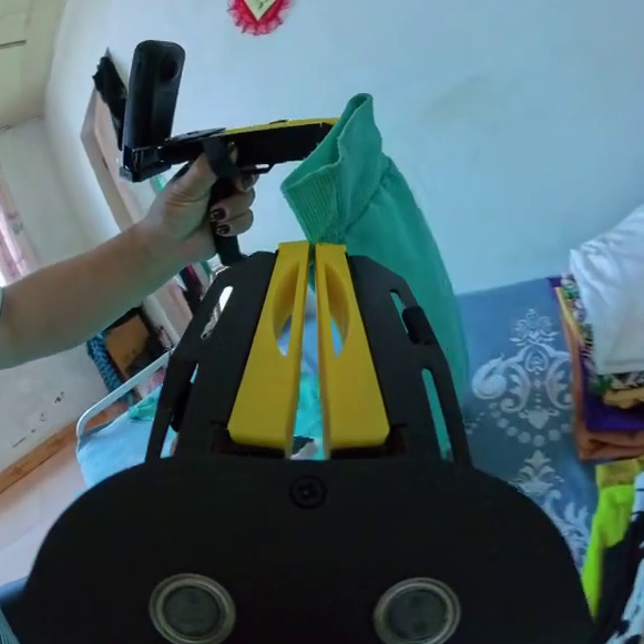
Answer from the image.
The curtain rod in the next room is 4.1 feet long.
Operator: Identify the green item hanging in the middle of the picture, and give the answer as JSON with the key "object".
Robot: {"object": "garment"}
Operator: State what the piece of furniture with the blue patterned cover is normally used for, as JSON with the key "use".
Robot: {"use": "sleeping or resting"}
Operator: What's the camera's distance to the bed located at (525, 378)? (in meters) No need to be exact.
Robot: approximately 0.72 m
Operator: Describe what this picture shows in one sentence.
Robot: A black and yellow gripper and a hand holding a second, similar gripper hold up a green garment above a blue patterned surface, with piles of folded fabric to the right.
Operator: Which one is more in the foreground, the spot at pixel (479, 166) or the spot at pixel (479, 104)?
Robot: the spot at pixel (479, 104)
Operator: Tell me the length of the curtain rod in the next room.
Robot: 4.1 feet
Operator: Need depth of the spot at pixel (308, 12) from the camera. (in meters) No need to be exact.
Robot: approximately 0.86 m
